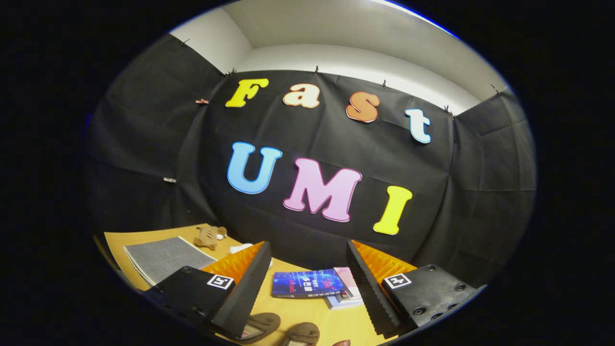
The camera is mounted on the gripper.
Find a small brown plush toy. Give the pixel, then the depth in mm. <209, 237>, 621 mm
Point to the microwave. No microwave in view
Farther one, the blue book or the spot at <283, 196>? spot at <283, 196>
